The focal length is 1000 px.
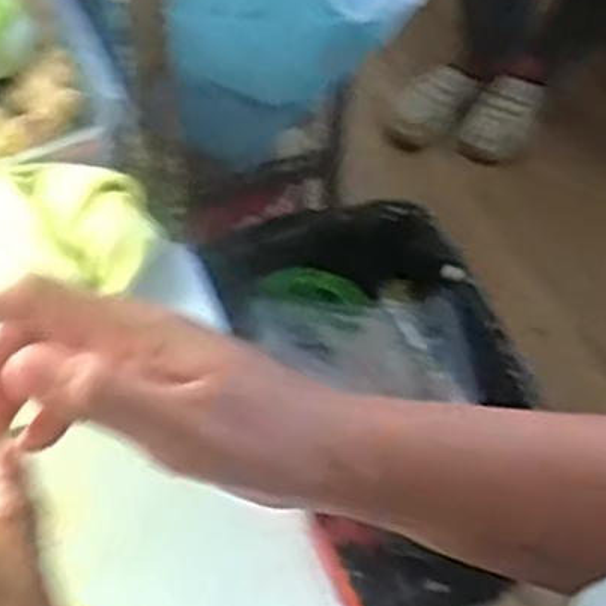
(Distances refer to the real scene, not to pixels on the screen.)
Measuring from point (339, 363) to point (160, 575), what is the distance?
586mm

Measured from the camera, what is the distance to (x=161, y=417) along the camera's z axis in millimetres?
318

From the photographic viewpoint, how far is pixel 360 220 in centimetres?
110.7

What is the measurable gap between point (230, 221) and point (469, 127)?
2.683 ft

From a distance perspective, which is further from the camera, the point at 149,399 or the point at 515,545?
the point at 515,545

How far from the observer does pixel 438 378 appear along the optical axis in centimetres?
108.0

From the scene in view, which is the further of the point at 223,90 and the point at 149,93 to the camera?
the point at 223,90

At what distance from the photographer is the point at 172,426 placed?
12.56 inches

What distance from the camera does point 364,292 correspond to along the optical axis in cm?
114.9

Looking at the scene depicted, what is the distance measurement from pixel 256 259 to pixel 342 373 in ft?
0.498

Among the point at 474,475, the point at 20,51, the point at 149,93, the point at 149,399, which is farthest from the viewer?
the point at 20,51

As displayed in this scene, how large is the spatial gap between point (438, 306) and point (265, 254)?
0.623 feet

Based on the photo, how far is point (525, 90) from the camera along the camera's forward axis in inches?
76.59

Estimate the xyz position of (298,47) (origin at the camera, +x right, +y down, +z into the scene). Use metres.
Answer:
(-0.004, -0.241, 0.941)

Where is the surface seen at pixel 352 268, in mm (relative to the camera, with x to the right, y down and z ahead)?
(54, -39, 1136)

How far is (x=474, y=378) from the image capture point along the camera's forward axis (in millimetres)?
1072

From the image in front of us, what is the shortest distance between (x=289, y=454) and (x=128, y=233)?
29.1cm

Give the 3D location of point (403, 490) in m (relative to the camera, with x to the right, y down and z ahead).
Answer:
(0.034, 0.065, 0.358)

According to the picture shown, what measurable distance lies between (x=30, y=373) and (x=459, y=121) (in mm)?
1724

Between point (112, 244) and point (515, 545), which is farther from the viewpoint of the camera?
point (112, 244)

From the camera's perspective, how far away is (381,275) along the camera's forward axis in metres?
1.142

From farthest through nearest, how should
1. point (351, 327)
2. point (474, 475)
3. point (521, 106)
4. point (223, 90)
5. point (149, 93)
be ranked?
point (521, 106), point (351, 327), point (223, 90), point (149, 93), point (474, 475)

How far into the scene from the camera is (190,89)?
0.983m
